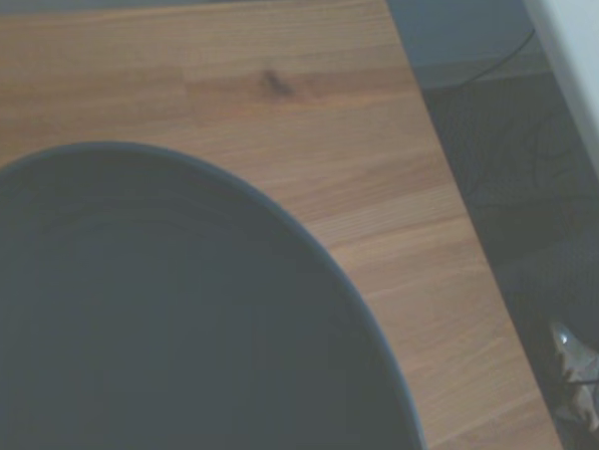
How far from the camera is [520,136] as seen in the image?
62.11 inches

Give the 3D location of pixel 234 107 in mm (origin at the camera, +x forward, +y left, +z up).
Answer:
(405, 43, 77)

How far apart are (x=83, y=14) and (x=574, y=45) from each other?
1.328ft

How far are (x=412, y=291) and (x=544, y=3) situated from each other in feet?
1.012

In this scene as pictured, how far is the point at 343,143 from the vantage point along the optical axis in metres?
0.429

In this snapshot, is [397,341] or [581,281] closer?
[397,341]

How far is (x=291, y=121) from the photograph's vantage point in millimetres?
419

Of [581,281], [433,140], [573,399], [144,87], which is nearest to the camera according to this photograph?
[144,87]

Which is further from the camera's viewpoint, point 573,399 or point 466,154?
point 466,154

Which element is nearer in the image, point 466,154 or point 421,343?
point 421,343

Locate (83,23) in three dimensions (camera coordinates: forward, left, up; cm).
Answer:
(38.3, 13.3, 12.4)

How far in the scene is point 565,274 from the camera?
1369 mm

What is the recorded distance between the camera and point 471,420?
0.400m

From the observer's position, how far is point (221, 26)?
422 millimetres

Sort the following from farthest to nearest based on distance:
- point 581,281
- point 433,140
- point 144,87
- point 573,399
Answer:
1. point 581,281
2. point 573,399
3. point 433,140
4. point 144,87

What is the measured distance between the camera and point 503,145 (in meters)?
1.547

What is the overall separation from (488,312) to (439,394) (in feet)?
0.233

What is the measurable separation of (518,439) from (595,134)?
26.6cm

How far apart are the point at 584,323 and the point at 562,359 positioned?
0.950 feet

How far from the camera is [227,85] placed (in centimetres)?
40.8

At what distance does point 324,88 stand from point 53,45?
0.583 feet

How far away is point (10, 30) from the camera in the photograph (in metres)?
0.363

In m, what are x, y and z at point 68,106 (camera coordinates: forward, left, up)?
(0.362, 0.134, 0.069)
